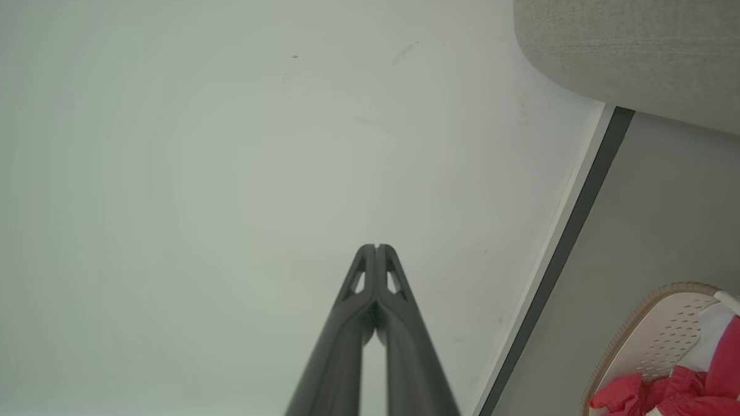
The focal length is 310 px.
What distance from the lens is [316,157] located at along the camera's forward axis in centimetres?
55.0

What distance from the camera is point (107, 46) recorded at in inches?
18.34

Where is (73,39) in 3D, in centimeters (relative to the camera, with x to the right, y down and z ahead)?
(-44.7, -25.5, 45.8)

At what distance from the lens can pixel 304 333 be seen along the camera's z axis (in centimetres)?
72.1

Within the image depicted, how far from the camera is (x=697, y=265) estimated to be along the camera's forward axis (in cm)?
39.7

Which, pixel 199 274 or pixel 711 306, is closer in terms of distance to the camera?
pixel 711 306

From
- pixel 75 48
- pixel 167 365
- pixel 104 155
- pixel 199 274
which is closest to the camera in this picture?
pixel 75 48

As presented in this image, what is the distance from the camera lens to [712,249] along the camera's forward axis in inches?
14.96

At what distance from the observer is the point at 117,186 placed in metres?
0.55

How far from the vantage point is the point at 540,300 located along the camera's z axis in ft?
2.27

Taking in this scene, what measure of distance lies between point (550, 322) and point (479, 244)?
299 millimetres

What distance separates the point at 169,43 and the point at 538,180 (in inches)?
26.27

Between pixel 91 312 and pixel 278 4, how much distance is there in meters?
0.77

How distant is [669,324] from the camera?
0.32 m

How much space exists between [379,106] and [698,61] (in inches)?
16.02

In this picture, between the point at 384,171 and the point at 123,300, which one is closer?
the point at 384,171

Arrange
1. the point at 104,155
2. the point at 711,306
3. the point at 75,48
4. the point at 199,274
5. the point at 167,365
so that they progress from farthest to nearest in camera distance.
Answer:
the point at 167,365 → the point at 199,274 → the point at 104,155 → the point at 75,48 → the point at 711,306

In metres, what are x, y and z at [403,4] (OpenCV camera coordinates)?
(0.050, -0.300, 0.461)

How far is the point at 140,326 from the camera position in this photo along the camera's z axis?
69.3 centimetres

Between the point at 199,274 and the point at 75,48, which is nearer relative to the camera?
the point at 75,48

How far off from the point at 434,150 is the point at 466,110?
0.08 metres

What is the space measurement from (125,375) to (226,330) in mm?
344

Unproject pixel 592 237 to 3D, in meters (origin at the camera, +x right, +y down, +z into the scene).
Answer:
(0.463, 0.060, 0.600)
